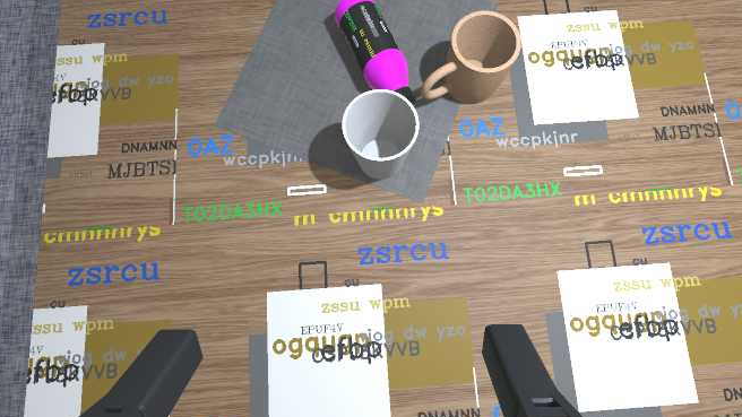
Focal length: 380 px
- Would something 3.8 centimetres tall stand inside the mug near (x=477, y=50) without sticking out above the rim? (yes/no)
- Yes
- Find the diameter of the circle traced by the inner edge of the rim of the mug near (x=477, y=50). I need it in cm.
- 6.3 centimetres
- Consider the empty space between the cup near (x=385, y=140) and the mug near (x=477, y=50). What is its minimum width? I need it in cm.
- 4.4 centimetres
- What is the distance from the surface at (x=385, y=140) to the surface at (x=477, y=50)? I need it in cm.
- 15.5 centimetres
